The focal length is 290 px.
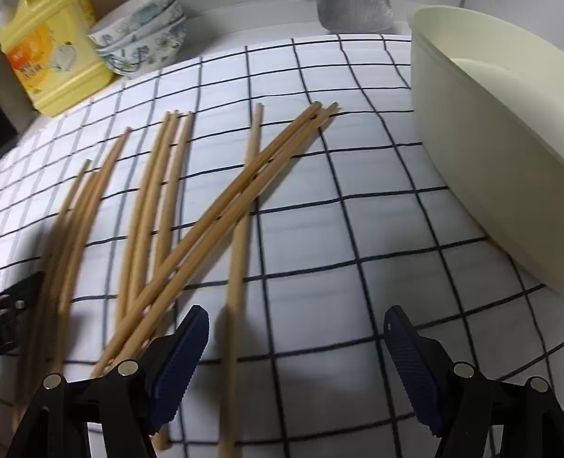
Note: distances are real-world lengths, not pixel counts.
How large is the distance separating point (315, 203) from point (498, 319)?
121 millimetres

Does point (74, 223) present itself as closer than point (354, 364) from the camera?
No

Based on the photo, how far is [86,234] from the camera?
0.167m

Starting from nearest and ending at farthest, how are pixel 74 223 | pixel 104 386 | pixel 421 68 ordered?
pixel 104 386 < pixel 421 68 < pixel 74 223

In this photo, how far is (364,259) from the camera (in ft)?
0.457

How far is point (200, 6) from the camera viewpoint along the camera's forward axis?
302 mm

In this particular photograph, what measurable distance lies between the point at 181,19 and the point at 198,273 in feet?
1.004

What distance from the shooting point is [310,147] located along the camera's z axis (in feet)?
0.604

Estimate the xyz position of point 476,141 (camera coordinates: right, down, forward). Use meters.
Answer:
(0.087, -0.041, 0.104)

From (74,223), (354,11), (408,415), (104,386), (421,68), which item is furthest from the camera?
(354,11)

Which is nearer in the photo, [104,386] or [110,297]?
[104,386]

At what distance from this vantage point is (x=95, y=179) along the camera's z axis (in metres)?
0.195

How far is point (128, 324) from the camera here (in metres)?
0.129

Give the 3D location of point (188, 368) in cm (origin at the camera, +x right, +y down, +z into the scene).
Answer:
(-3.4, 5.0, 9.0)

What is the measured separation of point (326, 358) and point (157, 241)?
112 millimetres

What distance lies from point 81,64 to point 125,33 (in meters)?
0.103

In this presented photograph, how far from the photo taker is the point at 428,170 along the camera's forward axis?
16.6cm

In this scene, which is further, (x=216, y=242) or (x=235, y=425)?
(x=216, y=242)

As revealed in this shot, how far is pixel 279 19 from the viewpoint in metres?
0.331

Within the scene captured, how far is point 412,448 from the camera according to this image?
8.7 centimetres

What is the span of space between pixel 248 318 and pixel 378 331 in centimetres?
6.1

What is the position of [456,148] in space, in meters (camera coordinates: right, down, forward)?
(0.089, -0.043, 0.124)

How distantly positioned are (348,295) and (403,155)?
0.104 meters
